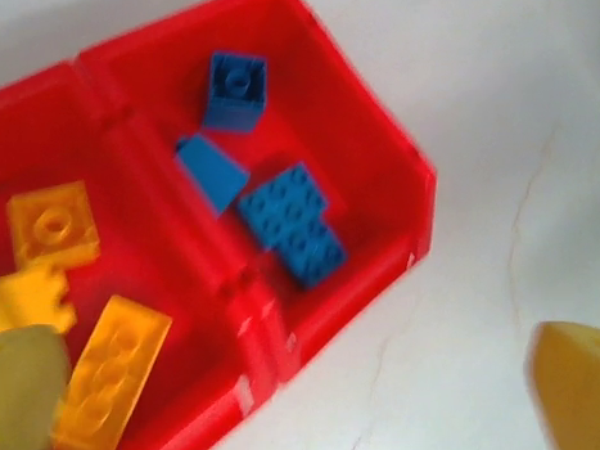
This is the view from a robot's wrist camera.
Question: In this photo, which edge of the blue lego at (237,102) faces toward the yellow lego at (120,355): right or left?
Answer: Left.

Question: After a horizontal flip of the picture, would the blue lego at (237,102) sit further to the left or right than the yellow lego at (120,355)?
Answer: Left.

